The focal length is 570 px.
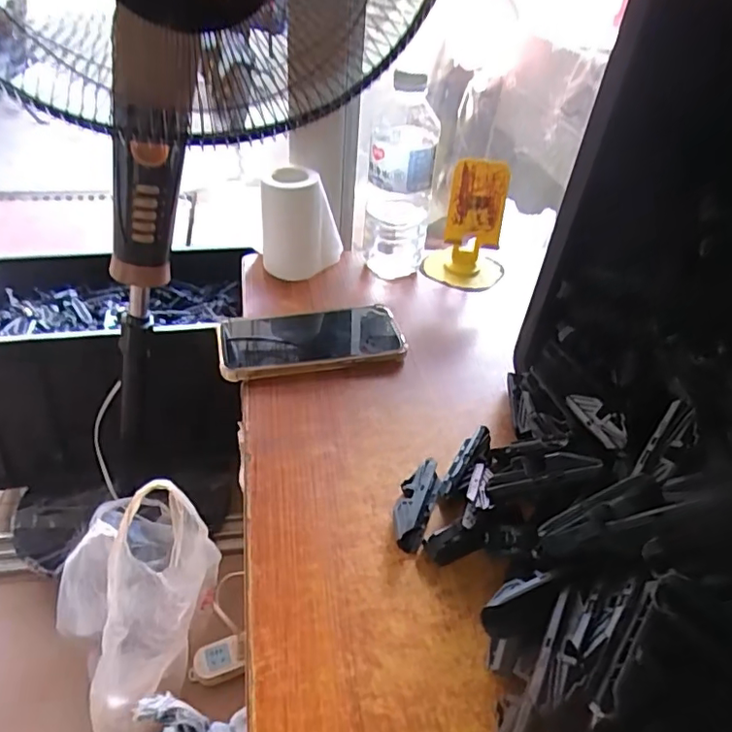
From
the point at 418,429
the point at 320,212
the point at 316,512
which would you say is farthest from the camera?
the point at 320,212

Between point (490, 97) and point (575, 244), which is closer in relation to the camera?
point (575, 244)

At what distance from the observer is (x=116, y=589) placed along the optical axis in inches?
26.56

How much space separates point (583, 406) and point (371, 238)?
0.349 metres

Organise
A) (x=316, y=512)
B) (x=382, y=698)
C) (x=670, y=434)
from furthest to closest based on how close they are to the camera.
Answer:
(x=316, y=512) → (x=670, y=434) → (x=382, y=698)

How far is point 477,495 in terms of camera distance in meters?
0.368

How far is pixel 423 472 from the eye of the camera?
40.8cm

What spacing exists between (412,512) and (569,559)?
101mm

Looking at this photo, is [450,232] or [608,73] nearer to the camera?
[608,73]

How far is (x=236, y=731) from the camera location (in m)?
0.418

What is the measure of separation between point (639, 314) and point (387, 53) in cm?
32.7

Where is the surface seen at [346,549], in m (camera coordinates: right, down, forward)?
(-0.013, 0.120, 0.376)

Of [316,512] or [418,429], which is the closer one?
[316,512]

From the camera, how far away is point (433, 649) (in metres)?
0.330

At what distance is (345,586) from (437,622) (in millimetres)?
59

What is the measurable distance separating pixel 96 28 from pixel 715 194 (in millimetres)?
471

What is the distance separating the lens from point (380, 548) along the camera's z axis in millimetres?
381

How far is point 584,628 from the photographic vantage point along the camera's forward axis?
0.298 meters

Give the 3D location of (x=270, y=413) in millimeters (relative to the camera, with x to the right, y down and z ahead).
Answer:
(-78, 39, 469)

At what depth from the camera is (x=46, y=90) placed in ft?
1.692

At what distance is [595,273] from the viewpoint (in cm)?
42.9

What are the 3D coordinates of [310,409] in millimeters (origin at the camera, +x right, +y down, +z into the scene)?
(-47, 36, 480)

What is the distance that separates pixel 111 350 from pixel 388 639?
0.759 meters
